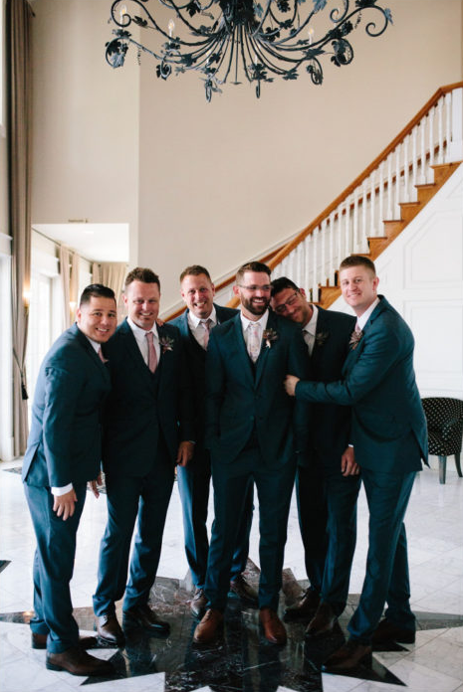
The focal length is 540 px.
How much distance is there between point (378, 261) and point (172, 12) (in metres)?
5.58

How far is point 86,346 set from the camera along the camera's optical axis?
7.96ft

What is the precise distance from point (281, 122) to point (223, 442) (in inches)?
285

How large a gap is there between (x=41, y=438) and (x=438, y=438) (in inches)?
182

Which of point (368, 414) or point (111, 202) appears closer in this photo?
point (368, 414)

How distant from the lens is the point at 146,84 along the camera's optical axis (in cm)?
826

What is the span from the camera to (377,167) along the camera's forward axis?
262 inches

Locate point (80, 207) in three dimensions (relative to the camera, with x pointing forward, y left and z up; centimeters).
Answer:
(809, 225, 207)

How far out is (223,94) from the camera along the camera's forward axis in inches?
341

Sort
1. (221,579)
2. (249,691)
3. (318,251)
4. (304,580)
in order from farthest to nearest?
(318,251) > (304,580) > (221,579) > (249,691)

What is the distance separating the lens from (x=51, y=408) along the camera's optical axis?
226cm

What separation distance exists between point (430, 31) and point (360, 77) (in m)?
1.20

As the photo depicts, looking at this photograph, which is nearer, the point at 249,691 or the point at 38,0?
the point at 249,691

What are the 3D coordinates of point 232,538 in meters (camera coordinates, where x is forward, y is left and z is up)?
(2.71, -0.01, -0.96)

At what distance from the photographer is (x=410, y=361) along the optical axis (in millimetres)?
2465

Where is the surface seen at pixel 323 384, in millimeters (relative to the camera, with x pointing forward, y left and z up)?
(2504, -422, -176)

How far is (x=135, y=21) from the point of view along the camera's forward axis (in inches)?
121

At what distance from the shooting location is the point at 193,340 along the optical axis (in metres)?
3.07

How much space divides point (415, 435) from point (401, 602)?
894mm

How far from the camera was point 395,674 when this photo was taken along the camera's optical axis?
2.40 m

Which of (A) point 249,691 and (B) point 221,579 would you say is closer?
(A) point 249,691

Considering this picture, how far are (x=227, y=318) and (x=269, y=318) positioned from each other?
22.2 inches

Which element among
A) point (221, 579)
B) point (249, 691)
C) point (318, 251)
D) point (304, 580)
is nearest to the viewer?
point (249, 691)
